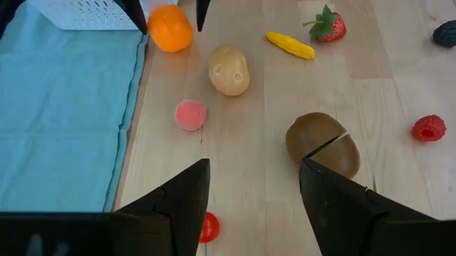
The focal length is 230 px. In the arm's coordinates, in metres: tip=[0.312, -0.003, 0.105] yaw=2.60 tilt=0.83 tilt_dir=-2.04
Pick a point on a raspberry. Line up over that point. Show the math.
Raspberry: at (429, 129)
Spot straight below the gripper: (251, 207)
Offset right in the image ≈ 0.164 m
Offset up in the image ≈ 0.063 m
Image right, in the arm's axes = (cos(yaw), sin(yaw)) = (cos(2.60), sin(2.60)) = (-0.857, 0.516)
Image up, in the arm's axes = (-sin(yaw), cos(yaw)) = (-0.516, -0.857)
Move = offset right × image right + offset up × image up = 0.164 × (-0.857, 0.516) + 0.063 × (-0.516, -0.857) = (-0.173, 0.031) m
New position = tip + move = (0.312, -0.003) + (-0.173, 0.031) = (0.139, 0.028) m
Distance to move = √((-0.173)² + 0.031²) = 0.176 m
Lined up before the move (within 0.02 m)? 0.176 ≥ 0.02, so no
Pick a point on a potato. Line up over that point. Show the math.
Potato: at (229, 70)
Spot straight below the gripper: (251, 207)
Offset right in the image ≈ -0.017 m
Offset up in the image ≈ 0.127 m
Image right, in the arm's axes = (cos(yaw), sin(yaw)) = (cos(2.60), sin(2.60)) = (-0.857, 0.516)
Image up, in the arm's axes = (-sin(yaw), cos(yaw)) = (-0.516, -0.857)
Move = offset right × image right + offset up × image up = -0.017 × (-0.857, 0.516) + 0.127 × (-0.516, -0.857) = (-0.051, -0.118) m
New position = tip + move = (0.312, -0.003) + (-0.051, -0.118) = (0.261, -0.121) m
Distance to move = √((-0.051)² + (-0.118)²) = 0.129 m
Lined up before the move (within 0.02 m)? 0.129 ≥ 0.02, so no
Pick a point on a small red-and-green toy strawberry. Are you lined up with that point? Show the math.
Small red-and-green toy strawberry: at (328, 30)
Spot straight below the gripper: (251, 207)
Offset right in the image ≈ 0.094 m
Offset up in the image ≈ 0.183 m
Image right, in the arm's axes = (cos(yaw), sin(yaw)) = (cos(2.60), sin(2.60)) = (-0.857, 0.516)
Image up, in the arm's axes = (-sin(yaw), cos(yaw)) = (-0.516, -0.857)
Move = offset right × image right + offset up × image up = 0.094 × (-0.857, 0.516) + 0.183 × (-0.516, -0.857) = (-0.175, -0.108) m
New position = tip + move = (0.312, -0.003) + (-0.175, -0.108) = (0.137, -0.111) m
Distance to move = √((-0.175)² + (-0.108)²) = 0.206 m
Lined up (within 0.02 m)? 0.206 ≥ 0.02, so no
